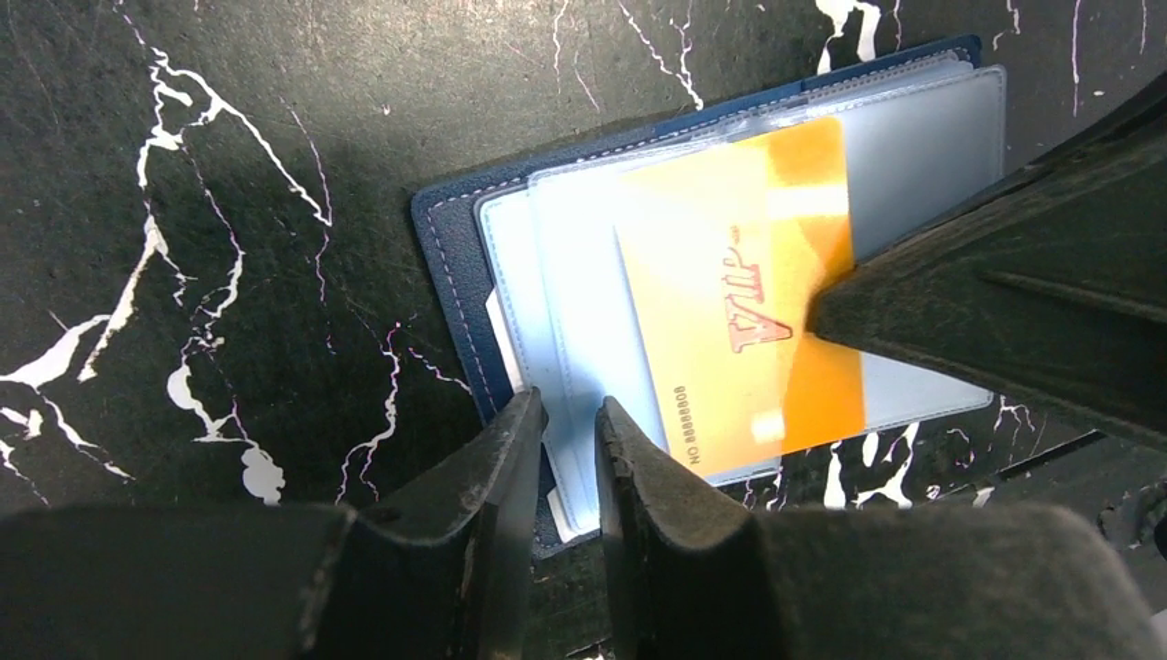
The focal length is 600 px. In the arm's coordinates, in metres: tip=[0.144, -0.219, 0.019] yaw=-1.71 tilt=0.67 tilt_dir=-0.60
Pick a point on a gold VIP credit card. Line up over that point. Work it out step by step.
Gold VIP credit card: at (735, 230)
Where the gripper would land: (562, 405)
Error right in the image ≈ 0.038 m
Error up in the image ≈ 0.044 m
Image right, in the arm's axes = (cos(yaw), sin(yaw)) = (cos(-1.71), sin(-1.71)) = (-0.139, -0.990)
Image up, in the arm's axes = (-sin(yaw), cos(yaw)) = (0.990, -0.139)
Move = error right × image right + error up × image up = 0.038 × (-0.139, -0.990) + 0.044 × (0.990, -0.139) = (0.038, -0.044) m
New position = tip + move = (0.144, -0.219) + (0.038, -0.044) = (0.182, -0.263) m
Length of the move = √(0.038² + (-0.044)²) = 0.058 m
Already lined up (within 0.02 m)? 0.058 ≥ 0.02, so no
